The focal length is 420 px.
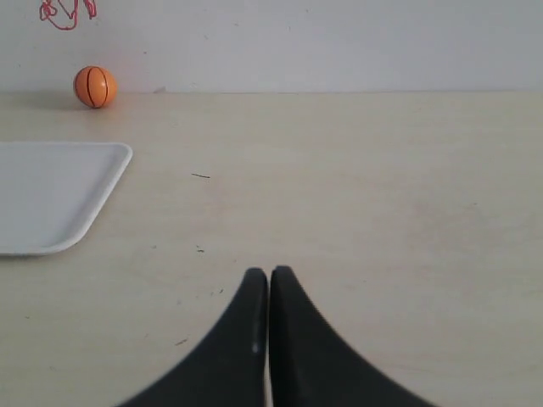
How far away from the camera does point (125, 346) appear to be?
0.987 feet

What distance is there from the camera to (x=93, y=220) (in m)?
0.415

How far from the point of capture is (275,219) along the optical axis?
16.17 inches

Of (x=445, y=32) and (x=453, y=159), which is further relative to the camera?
(x=445, y=32)

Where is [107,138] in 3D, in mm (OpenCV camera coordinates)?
(-215, -63, 554)

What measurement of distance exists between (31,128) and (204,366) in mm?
615

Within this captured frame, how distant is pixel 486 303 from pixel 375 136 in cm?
27.0

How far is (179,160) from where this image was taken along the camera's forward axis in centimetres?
50.5

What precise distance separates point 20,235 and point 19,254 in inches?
1.15

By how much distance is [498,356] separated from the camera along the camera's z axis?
0.940 ft

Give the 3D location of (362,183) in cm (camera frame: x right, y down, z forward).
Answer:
(10.1, -0.4, 45.6)

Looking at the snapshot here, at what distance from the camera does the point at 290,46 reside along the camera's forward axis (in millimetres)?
626

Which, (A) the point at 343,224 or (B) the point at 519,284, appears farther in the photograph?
(A) the point at 343,224

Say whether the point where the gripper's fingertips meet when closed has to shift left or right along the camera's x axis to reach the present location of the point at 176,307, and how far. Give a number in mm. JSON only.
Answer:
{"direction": "left", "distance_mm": 72}

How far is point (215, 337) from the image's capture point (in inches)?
3.15

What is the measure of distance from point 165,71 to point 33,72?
214 millimetres

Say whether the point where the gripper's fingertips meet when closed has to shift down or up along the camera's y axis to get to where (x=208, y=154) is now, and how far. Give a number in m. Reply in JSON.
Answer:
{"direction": "up", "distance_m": 0.071}

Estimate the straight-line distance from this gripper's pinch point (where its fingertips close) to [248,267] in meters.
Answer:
0.243

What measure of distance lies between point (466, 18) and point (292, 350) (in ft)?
2.094

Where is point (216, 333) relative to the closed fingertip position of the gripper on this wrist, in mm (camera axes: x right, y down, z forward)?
(-10, -3, -39)

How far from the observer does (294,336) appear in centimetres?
8.1

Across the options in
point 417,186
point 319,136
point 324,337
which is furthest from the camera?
point 319,136

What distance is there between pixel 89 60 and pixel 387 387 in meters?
0.700

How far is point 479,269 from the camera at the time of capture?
0.351 metres

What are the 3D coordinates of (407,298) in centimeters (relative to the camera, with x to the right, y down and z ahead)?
(10.7, 8.7, 32.8)

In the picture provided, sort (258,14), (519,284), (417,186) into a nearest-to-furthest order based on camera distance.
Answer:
(519,284)
(417,186)
(258,14)

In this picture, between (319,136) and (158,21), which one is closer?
(319,136)
